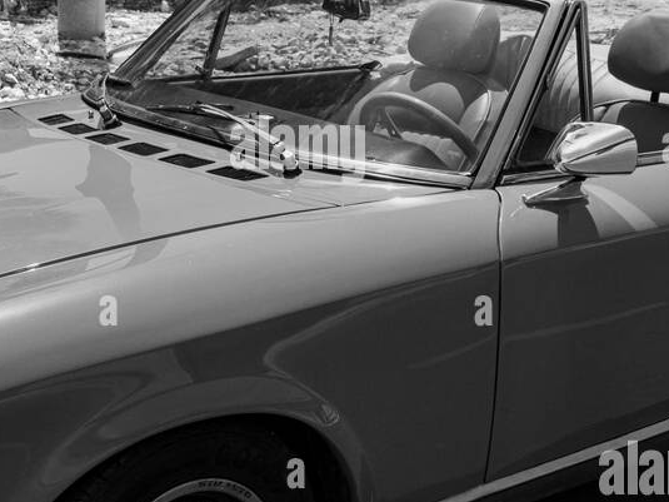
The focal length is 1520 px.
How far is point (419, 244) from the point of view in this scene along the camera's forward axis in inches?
134

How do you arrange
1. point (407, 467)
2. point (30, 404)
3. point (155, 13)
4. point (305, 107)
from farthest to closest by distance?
point (155, 13), point (305, 107), point (407, 467), point (30, 404)

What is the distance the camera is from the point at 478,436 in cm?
351

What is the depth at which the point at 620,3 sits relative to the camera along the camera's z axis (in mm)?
15549

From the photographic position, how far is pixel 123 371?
2889mm

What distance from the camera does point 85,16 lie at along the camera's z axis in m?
10.0

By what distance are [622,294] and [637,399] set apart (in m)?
0.30

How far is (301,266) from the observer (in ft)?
10.7

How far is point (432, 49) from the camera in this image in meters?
4.05

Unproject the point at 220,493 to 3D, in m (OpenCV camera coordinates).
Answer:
(-0.23, 0.49, 3.10)

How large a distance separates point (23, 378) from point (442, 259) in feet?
3.42

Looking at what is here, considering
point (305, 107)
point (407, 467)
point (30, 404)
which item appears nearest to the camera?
point (30, 404)

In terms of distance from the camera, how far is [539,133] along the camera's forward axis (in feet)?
13.3

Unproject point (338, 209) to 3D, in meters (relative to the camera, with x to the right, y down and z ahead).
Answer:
(0.01, -0.09, 3.50)

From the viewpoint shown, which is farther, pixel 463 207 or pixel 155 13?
pixel 155 13

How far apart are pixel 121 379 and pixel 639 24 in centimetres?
225

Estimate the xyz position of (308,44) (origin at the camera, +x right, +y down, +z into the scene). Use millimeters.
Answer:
(-75, -587, 4320)

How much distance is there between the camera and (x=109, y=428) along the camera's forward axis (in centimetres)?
285

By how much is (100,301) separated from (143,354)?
0.15 meters

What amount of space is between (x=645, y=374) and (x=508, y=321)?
55 centimetres

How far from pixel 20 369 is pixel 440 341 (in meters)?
1.00

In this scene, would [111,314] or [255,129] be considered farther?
[255,129]
